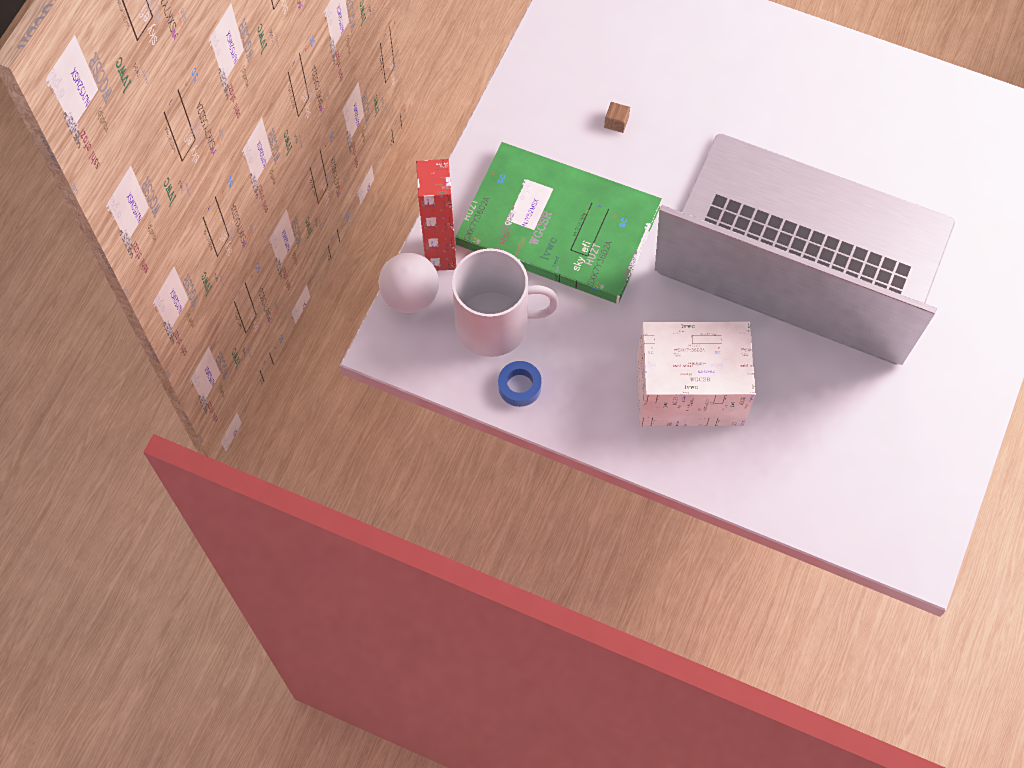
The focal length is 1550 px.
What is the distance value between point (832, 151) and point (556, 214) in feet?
1.25

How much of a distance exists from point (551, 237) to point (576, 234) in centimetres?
3.2

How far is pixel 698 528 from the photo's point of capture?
8.372ft

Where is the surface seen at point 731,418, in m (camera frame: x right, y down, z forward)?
(0.264, 0.041, 1.866)

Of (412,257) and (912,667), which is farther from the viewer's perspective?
(912,667)

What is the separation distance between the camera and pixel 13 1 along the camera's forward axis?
2.93 m

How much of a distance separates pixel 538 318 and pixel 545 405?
10.9 centimetres

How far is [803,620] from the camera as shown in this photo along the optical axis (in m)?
2.49

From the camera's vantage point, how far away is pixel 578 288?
6.432 feet

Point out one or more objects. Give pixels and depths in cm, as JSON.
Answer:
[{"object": "box", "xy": [436, 213], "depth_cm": 184.1}, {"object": "book", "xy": [560, 221], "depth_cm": 197.8}]

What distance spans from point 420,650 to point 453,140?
4.454 feet

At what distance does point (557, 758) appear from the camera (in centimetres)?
194.0

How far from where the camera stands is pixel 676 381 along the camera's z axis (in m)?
1.80

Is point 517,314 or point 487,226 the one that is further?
point 487,226

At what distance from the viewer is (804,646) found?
97.37 inches

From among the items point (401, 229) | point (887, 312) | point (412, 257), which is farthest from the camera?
point (401, 229)

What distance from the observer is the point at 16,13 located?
116.34 inches

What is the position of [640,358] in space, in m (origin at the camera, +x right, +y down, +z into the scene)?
(0.155, -0.031, 1.871)
